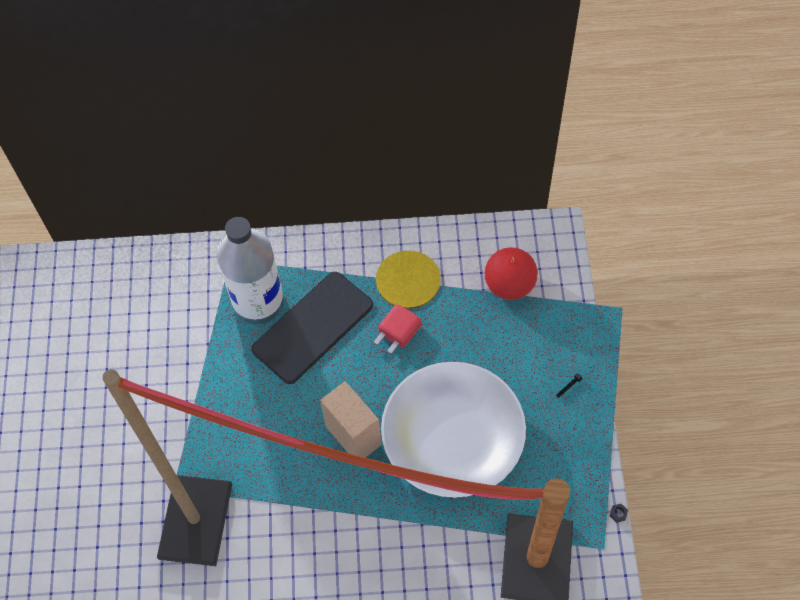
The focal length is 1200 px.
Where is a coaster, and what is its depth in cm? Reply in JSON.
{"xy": [408, 279], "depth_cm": 160.4}
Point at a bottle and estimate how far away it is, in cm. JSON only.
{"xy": [250, 272], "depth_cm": 146.3}
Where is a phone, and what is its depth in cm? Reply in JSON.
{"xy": [312, 327], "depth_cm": 157.0}
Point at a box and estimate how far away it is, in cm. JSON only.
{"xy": [351, 421], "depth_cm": 142.3}
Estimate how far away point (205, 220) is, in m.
2.041
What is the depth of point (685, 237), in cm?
240.1
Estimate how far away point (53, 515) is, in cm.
147.1
